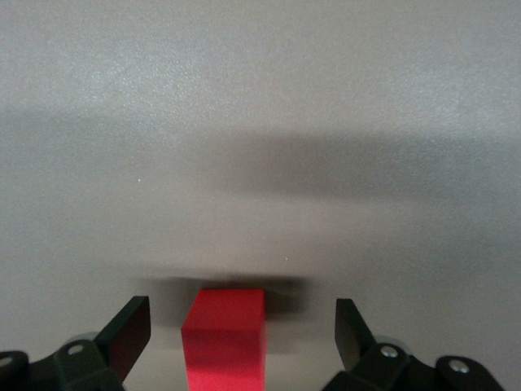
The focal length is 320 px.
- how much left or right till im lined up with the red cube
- Left by 0.006 m
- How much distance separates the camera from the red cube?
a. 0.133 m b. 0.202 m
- a.
